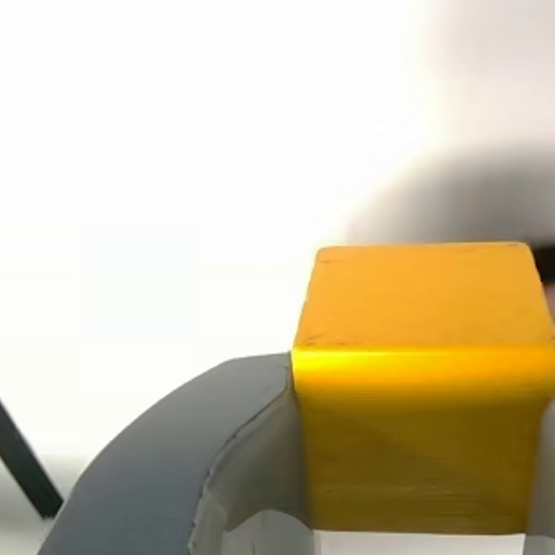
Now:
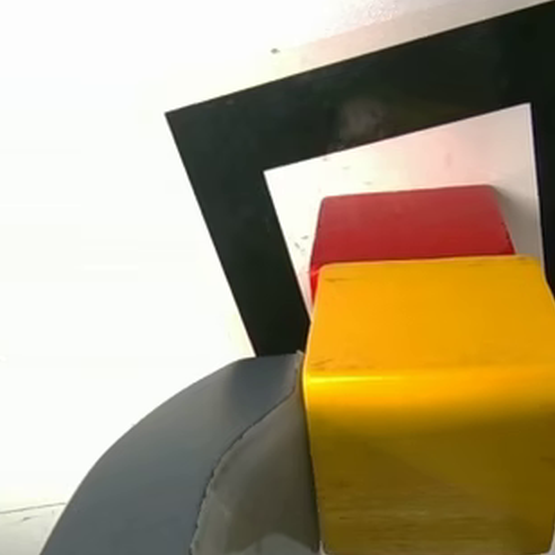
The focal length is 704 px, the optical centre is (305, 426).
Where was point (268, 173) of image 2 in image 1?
hidden
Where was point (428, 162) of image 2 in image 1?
hidden
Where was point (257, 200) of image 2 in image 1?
hidden
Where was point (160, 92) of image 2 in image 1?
hidden
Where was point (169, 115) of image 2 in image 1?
hidden
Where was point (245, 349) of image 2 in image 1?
hidden
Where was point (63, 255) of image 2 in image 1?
[269, 346]
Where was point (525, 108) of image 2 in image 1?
out of view
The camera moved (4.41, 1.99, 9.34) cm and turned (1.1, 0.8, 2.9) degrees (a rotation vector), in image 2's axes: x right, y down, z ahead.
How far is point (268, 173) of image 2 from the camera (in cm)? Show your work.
Same point in image 1: hidden, so can't triangulate
Estimated depth ≈ 16.6 cm
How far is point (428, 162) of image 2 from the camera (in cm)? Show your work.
Same point in image 1: hidden, so can't triangulate
Estimated depth ≈ 16.1 cm
